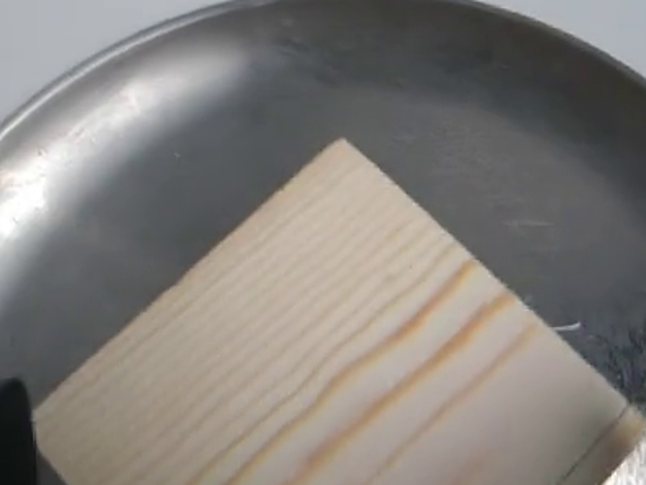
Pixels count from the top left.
Prompt: what depth is point (444, 456) at
Report lengths in inches.
Response: The distance from the camera to point (444, 456) comes out to 5.1 inches.

Prompt: quick check: point (273, 347) or point (641, 300) closer to cam?
Response: Between point (273, 347) and point (641, 300), the one that comes first in depth is point (273, 347).

Prompt: please estimate depth for point (346, 130)
Report lengths in inches.
Response: The estimated depth of point (346, 130) from the camera is 9.7 inches.

Prompt: What depth does the camera see point (209, 285) at (inches)?
Response: The depth of point (209, 285) is 5.6 inches.

Prompt: Depth of point (30, 426) from the viewer (inches)?
Response: Point (30, 426) has a depth from the camera of 4.8 inches.

Prompt: For this image, determine the depth of point (186, 357). Report lengths in inches.
Response: From the lens, point (186, 357) is about 5.4 inches away.

